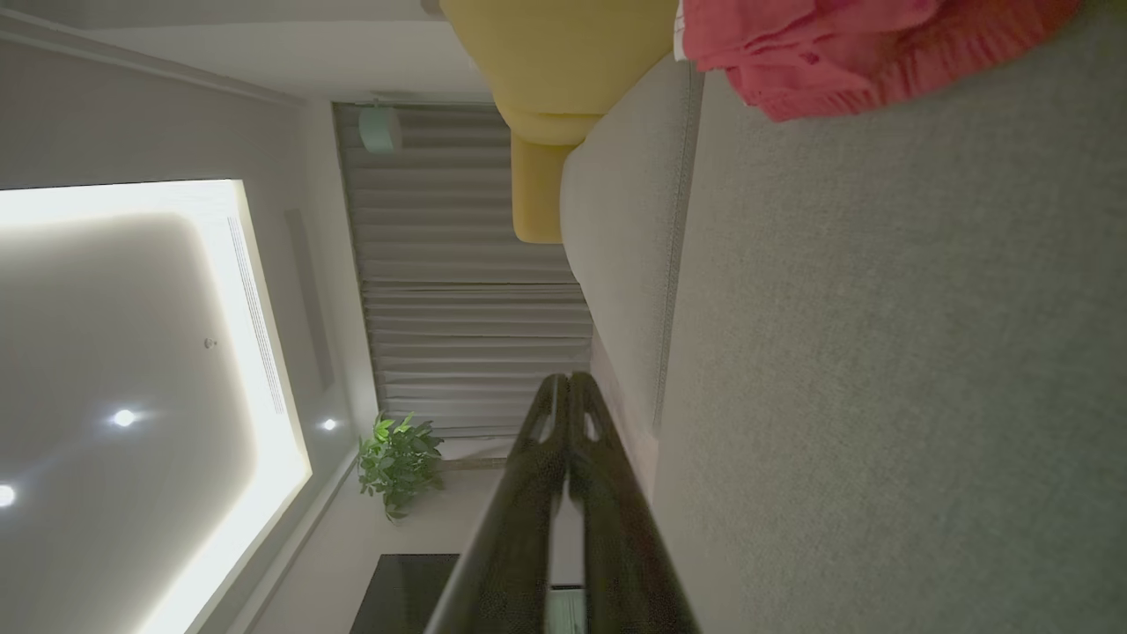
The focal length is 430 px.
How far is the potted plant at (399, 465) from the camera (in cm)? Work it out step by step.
Actual span ≈ 75.0 cm
Edge pixels: (399, 421), (399, 519)
Span in pixels = 519 − 421 = 98 px
Distance = focal length × actual span ÷ span in pixels = 430 × 75.0 ÷ 98 = 329.1 cm
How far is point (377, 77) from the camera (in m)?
2.406
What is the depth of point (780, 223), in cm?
20.8
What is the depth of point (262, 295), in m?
2.836
